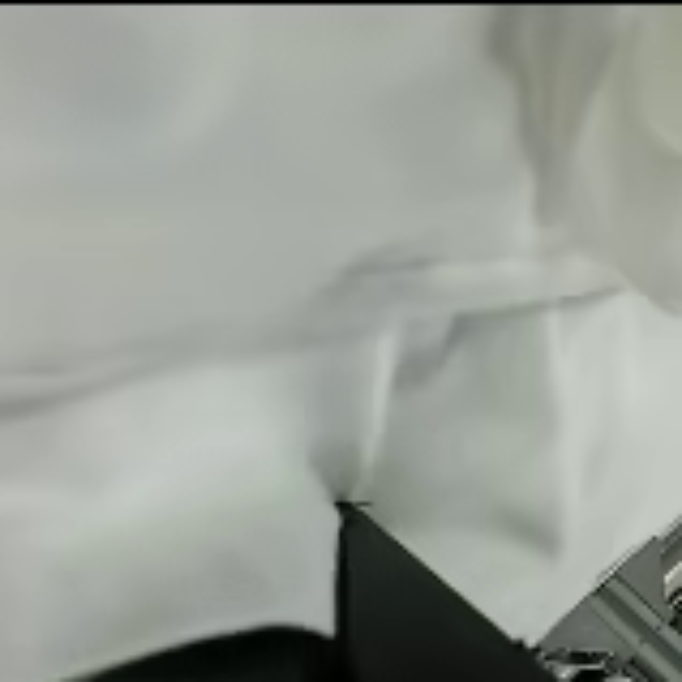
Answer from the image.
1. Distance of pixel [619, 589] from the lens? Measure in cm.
42.6 cm
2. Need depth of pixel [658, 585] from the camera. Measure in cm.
42.8 cm
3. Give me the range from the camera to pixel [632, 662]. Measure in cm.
40.8 cm
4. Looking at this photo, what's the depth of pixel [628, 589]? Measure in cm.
42.7 cm
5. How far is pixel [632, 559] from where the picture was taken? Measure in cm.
43.5 cm
